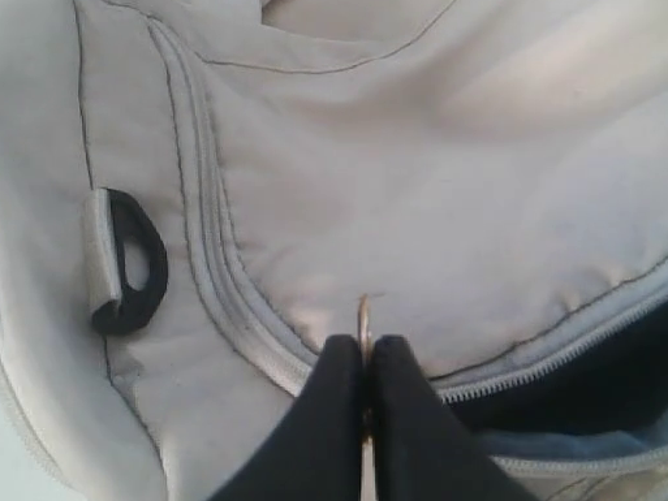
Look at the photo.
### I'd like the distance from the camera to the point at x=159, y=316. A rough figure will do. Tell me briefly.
The point at x=159, y=316 sits 0.20 meters from the camera.

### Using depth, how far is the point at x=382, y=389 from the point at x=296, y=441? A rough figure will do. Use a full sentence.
Going straight from the point at x=382, y=389 to the point at x=296, y=441 covers 0.02 meters.

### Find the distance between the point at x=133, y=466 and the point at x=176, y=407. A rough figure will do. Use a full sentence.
The distance of the point at x=133, y=466 from the point at x=176, y=407 is about 0.02 meters.

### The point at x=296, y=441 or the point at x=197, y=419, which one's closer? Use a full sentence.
Of the point at x=197, y=419 and the point at x=296, y=441, the shallower in depth is the point at x=296, y=441.

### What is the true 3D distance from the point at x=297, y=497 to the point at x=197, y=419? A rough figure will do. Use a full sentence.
The direct distance between the point at x=297, y=497 and the point at x=197, y=419 works out to 0.13 meters.

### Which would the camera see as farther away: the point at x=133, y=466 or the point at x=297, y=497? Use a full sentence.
Between the point at x=133, y=466 and the point at x=297, y=497, the greater distance from the camera belongs to the point at x=133, y=466.

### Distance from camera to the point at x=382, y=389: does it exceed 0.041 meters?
Yes

